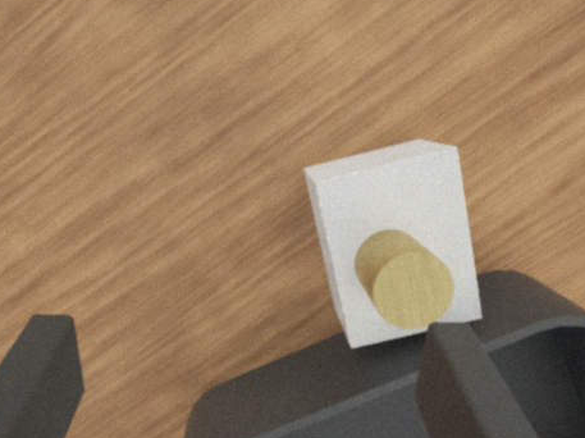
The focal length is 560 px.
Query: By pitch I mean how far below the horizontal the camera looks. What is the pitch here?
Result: About 78°.
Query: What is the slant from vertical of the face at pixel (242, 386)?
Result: About 0°.
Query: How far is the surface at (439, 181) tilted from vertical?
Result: About 90°.
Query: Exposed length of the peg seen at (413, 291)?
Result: About 2 inches.
